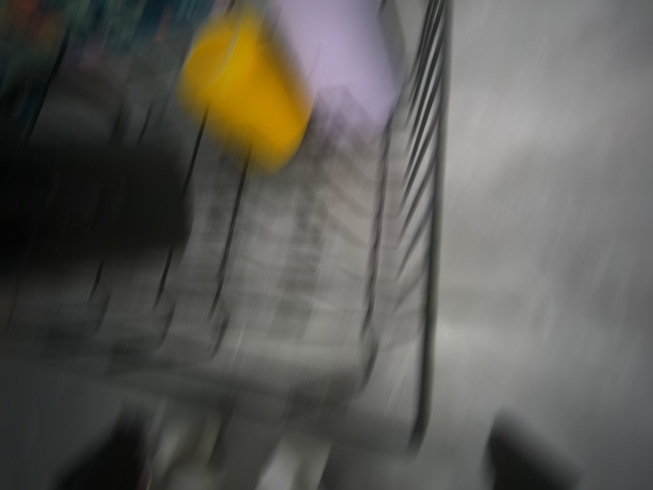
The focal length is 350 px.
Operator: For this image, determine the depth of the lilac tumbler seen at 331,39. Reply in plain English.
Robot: It's roughly 24.0 cm from the lens.
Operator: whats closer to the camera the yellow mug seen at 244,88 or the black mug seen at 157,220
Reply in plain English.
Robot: That's the black mug.
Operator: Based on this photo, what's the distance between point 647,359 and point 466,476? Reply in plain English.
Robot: Best guess: 12.8 cm.
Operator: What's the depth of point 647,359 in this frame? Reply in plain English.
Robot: The depth is 22.3 cm.
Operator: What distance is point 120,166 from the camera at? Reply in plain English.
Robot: It's about 18.7 cm away.
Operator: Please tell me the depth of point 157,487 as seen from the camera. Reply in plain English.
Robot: Its depth is about 23.6 cm.
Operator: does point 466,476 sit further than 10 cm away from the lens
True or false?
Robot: True.
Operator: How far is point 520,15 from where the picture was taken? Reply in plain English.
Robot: Around 32.1 cm.
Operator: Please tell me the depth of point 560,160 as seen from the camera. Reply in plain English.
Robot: 27.4 cm from the camera.
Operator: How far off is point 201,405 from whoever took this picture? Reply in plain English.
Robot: Maybe 32.8 cm.
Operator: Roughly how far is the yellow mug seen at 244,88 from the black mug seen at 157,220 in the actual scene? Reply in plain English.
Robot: My estimate is 12.8 cm.
